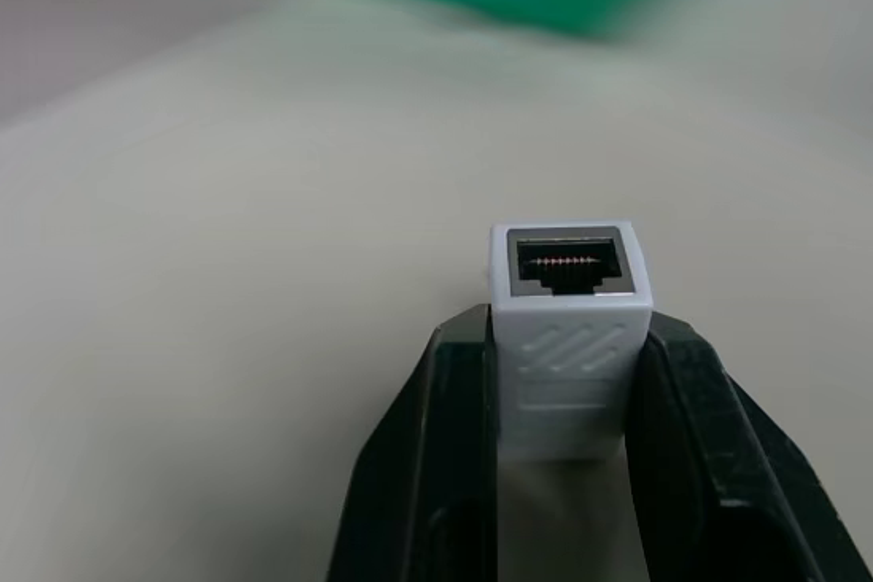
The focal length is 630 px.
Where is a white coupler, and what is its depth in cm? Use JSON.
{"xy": [570, 301], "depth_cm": 7.8}
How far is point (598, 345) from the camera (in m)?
0.08
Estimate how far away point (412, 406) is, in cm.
7.0
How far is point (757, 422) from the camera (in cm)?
6.9
